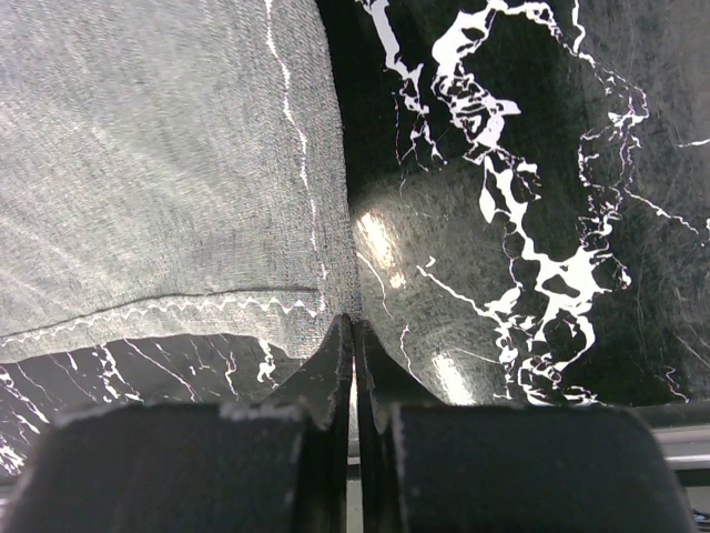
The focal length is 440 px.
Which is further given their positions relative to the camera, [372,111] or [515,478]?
[372,111]

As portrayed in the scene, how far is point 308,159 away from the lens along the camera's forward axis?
0.602 feet

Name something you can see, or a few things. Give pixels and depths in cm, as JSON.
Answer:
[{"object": "napkin", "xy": [144, 167], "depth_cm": 20.1}]

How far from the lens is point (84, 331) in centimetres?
29.8

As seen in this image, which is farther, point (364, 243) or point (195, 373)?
point (195, 373)

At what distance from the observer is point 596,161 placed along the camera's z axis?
0.568ft

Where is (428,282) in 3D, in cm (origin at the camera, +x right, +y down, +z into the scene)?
(3.6, 0.6, 22.4)

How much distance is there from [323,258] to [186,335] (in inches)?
5.52

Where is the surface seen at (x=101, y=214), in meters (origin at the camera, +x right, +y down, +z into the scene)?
(-0.136, -0.030, 0.226)

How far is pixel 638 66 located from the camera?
0.503 ft

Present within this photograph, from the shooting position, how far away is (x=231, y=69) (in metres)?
0.169

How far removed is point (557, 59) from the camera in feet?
0.519

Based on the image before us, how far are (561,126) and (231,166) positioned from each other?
139 mm

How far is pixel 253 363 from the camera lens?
0.294 m

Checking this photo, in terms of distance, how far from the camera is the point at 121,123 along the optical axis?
19.1 cm

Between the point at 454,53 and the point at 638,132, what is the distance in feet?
0.251

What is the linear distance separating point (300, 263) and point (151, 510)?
190 millimetres

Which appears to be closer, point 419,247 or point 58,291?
point 419,247
